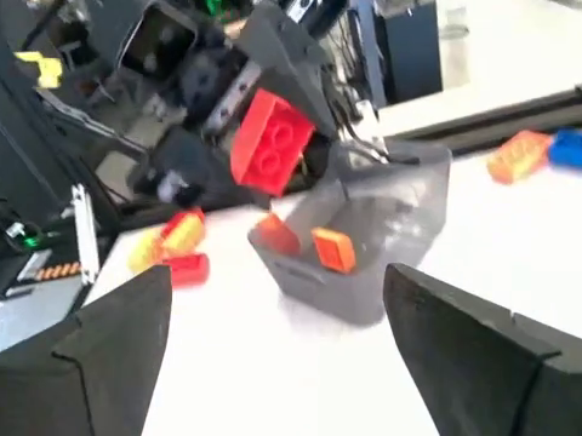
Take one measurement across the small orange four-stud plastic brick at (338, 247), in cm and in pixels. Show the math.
True size ≈ 3.7 cm
Edges: (317, 254), (352, 244)
Size in pixels = √((352 − 317)² + (254 − 244)²) = 36 px
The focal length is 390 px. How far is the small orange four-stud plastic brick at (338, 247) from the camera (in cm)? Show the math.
Distance = focal length × true size / size in pixels = 390 × 3.7 / 36 = 40.1 cm
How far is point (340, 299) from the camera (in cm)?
35.2
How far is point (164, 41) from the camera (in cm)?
22.9
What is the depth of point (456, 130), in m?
0.520
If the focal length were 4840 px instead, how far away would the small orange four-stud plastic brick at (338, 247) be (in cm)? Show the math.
Distance = focal length × true size / size in pixels = 4840 × 3.7 / 36 = 497.4 cm
